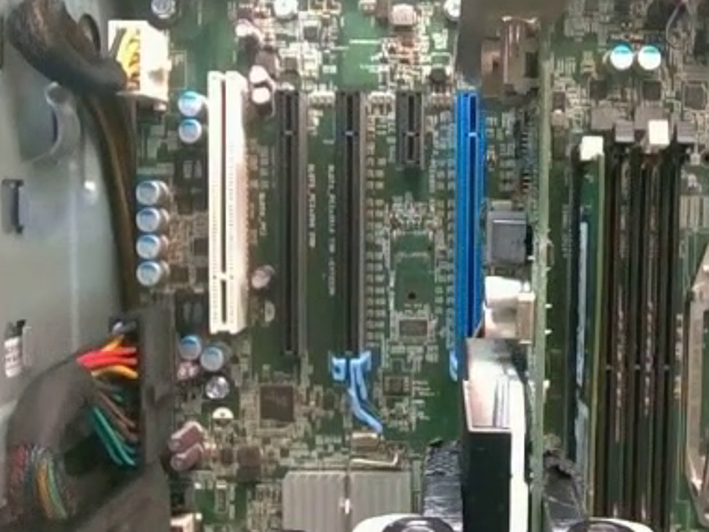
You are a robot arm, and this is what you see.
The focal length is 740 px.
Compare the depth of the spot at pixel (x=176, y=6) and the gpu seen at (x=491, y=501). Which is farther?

The spot at pixel (x=176, y=6)

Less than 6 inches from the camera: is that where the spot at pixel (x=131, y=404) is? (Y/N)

N

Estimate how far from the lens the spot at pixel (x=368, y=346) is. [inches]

10.2 inches

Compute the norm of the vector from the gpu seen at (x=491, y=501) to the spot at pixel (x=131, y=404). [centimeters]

15.8 centimeters

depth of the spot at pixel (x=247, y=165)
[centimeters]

25.5 centimeters

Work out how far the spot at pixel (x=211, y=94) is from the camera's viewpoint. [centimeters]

24.6 centimeters

